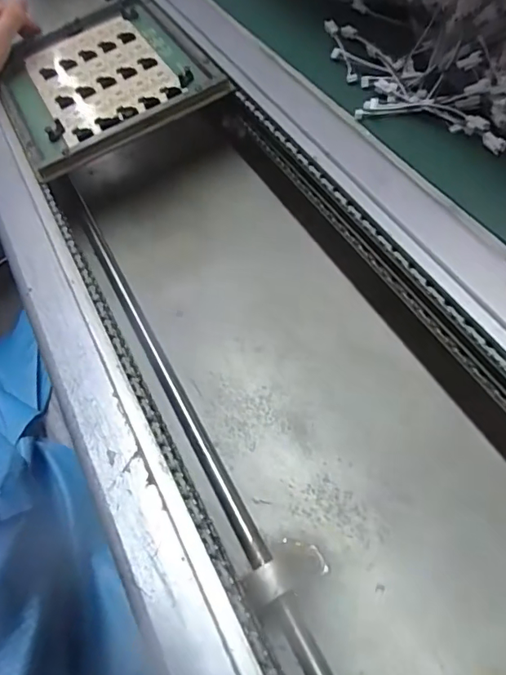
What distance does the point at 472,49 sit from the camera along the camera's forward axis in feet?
1.328

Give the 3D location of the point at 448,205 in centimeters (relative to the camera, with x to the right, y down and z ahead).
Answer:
(14.6, -9.8, 37.0)

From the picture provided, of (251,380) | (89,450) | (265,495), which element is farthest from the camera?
(251,380)

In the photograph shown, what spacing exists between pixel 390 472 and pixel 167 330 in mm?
238

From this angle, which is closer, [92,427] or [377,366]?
[92,427]

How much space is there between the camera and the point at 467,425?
1.261 ft

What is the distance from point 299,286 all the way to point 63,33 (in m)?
0.416

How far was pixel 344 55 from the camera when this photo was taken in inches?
18.20

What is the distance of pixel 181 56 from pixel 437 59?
24.9 cm

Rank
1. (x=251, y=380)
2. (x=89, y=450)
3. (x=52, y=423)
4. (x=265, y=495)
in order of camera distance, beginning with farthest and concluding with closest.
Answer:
(x=52, y=423), (x=251, y=380), (x=265, y=495), (x=89, y=450)

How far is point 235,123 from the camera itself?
1.948 ft

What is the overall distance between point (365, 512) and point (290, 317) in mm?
183

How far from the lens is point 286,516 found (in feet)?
1.249

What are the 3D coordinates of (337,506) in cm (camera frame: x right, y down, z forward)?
(6.4, 12.9, 37.9)

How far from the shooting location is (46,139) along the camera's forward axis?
1.549 feet

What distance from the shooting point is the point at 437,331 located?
35.9 cm

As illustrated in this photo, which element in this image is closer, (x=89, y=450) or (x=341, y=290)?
(x=89, y=450)

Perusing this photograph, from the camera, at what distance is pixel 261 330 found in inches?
18.29

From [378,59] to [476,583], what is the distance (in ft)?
1.419

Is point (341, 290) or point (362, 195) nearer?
point (362, 195)

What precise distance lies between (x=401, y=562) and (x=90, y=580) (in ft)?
0.952

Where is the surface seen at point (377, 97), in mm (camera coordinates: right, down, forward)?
(107, -206, 427)

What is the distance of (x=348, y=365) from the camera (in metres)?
0.434
